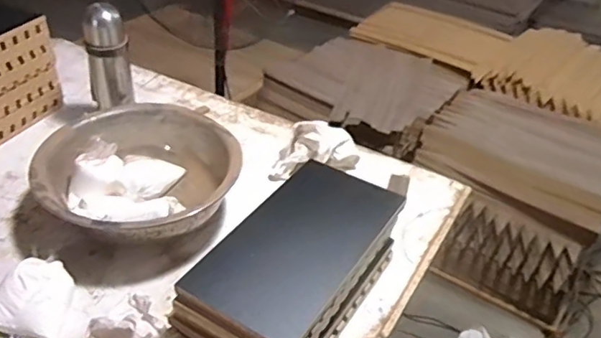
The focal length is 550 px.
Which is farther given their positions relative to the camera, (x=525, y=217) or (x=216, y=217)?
(x=525, y=217)

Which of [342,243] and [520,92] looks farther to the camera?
[520,92]

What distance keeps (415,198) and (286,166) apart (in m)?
0.26

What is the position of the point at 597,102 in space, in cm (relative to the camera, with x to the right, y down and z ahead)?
(98.9, -21.7, 194.0)

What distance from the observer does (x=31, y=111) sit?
1.17m

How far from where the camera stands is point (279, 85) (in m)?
1.95

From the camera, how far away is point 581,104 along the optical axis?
193.3cm

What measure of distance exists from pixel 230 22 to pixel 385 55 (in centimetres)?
58.2

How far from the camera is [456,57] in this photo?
2.12 m

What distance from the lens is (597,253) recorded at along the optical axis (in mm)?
2131

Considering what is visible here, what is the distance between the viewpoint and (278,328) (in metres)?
0.67

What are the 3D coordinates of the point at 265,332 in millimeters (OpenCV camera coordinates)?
(-44, 204, 667)

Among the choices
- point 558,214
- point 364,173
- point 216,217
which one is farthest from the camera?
point 558,214

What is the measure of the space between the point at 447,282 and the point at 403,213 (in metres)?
0.85

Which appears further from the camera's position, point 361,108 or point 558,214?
point 361,108

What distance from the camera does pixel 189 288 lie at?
71.2 cm

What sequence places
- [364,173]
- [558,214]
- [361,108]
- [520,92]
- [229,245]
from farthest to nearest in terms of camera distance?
[520,92] > [361,108] > [558,214] > [364,173] > [229,245]

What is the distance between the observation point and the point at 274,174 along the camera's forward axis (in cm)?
111.3

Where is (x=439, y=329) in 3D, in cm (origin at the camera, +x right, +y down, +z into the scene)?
(45.5, 52.9, 180.7)

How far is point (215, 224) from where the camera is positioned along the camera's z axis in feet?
3.28

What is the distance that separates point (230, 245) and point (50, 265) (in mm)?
300

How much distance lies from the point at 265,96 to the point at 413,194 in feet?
3.21

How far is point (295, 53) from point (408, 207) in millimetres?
1105
